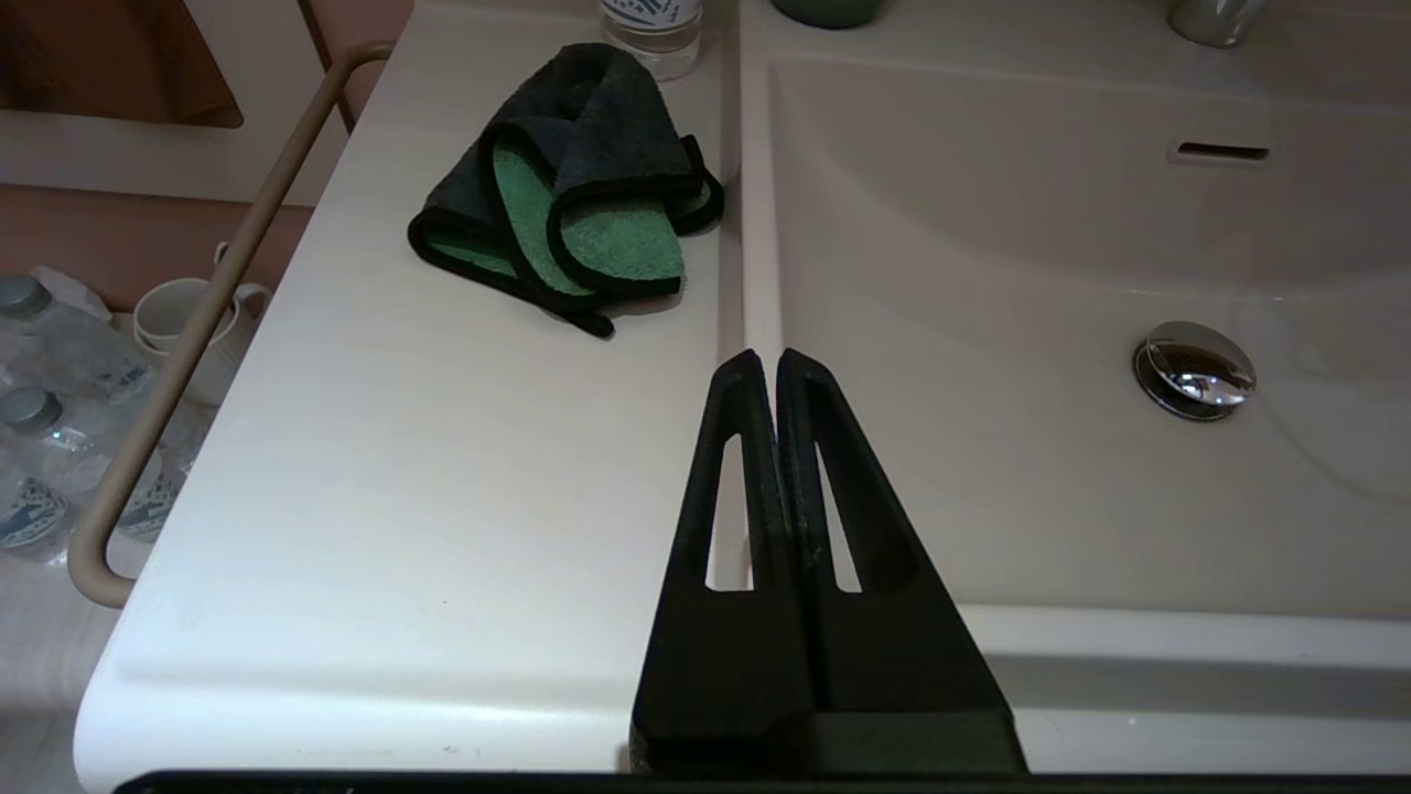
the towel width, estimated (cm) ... 13.0
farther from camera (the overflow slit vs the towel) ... overflow slit
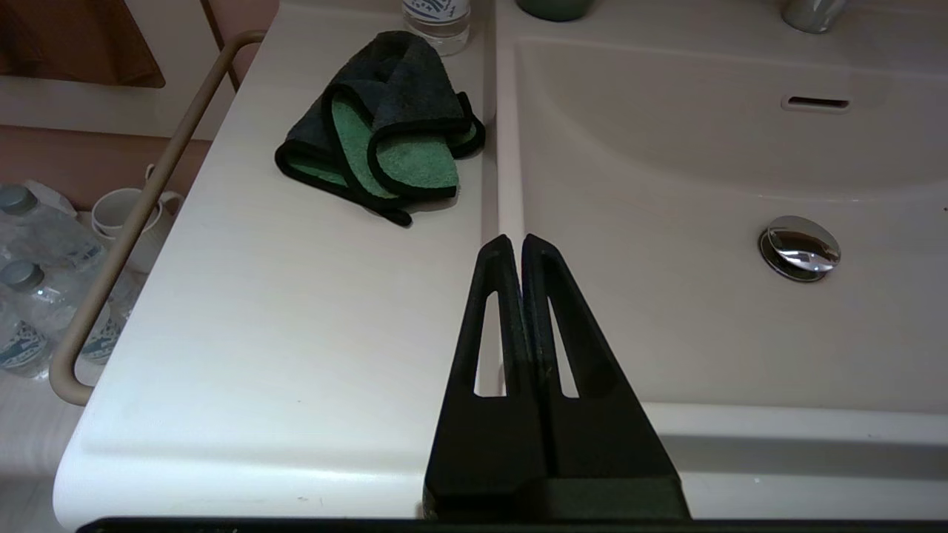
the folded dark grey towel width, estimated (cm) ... 13.0
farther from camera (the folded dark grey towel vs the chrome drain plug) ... chrome drain plug
